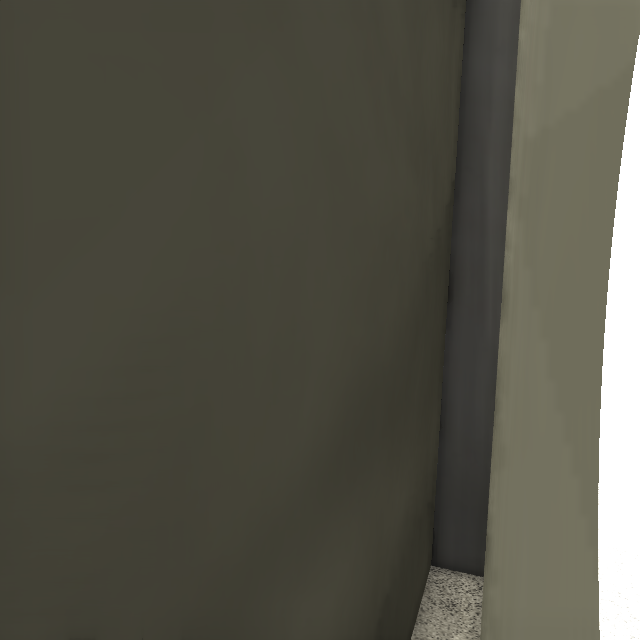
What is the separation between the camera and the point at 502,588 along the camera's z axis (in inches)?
3.47

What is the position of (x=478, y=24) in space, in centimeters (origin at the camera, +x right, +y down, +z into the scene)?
(36.7, -68.3, 115.4)

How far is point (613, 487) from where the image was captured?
1.842 m

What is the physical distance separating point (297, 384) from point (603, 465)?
2.255m

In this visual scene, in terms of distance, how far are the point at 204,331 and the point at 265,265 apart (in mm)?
64

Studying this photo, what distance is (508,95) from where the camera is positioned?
1133 millimetres

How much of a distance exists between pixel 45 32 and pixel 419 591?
110.3cm

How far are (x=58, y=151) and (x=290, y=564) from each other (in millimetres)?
280

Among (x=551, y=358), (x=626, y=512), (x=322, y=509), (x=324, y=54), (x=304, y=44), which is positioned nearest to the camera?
(x=551, y=358)

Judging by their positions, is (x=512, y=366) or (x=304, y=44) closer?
(x=512, y=366)

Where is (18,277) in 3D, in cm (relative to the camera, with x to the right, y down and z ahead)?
(-7.7, -1.1, 12.8)

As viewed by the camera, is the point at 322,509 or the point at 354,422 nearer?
the point at 322,509

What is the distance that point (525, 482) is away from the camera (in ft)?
0.164

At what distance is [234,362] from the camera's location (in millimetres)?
237

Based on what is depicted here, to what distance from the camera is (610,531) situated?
1449mm

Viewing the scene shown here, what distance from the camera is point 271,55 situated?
25.3 centimetres

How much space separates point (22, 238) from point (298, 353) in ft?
0.652

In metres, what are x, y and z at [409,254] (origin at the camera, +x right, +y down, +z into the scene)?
(0.119, -0.087, 0.662)

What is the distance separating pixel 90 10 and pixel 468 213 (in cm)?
111.0

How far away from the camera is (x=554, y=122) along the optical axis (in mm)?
43

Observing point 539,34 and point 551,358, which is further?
point 539,34

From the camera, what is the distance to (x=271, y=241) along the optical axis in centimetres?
26.6

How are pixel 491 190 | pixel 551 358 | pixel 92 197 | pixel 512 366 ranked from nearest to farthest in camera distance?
pixel 551 358 < pixel 512 366 < pixel 92 197 < pixel 491 190
